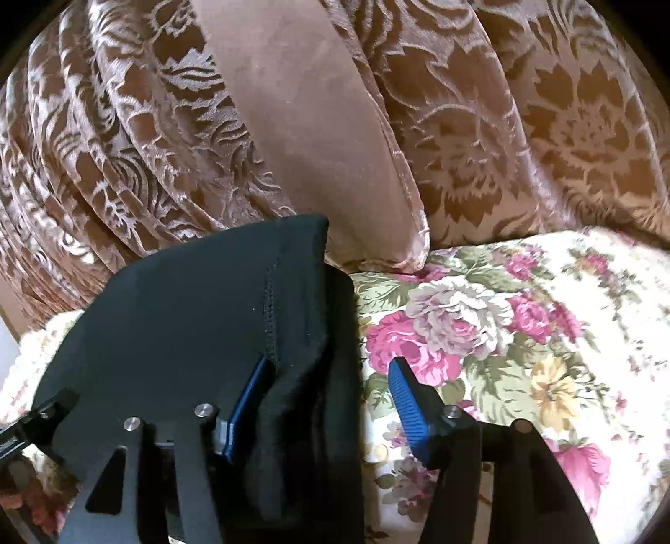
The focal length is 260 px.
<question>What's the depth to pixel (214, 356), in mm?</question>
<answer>128mm</answer>
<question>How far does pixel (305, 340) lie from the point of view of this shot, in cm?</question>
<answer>12.4cm</answer>
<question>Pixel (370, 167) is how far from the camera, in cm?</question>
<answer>16.3cm</answer>
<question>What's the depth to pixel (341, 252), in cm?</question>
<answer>23.5cm</answer>
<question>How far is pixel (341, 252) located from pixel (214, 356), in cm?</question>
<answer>14.9cm</answer>
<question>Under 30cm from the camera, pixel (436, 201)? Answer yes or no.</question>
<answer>yes</answer>
